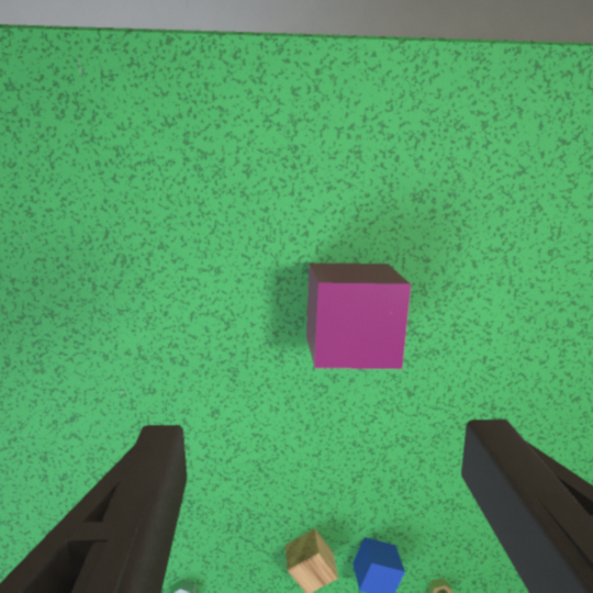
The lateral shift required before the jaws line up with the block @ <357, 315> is 3.4 cm to the right.
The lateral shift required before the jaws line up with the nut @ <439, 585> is 10.7 cm to the right.
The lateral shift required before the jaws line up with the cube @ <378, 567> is 6.0 cm to the right.
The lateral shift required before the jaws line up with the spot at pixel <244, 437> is 2.4 cm to the left.
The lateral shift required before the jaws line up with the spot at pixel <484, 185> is 10.7 cm to the right.
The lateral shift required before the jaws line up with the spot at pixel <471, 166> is 9.9 cm to the right.
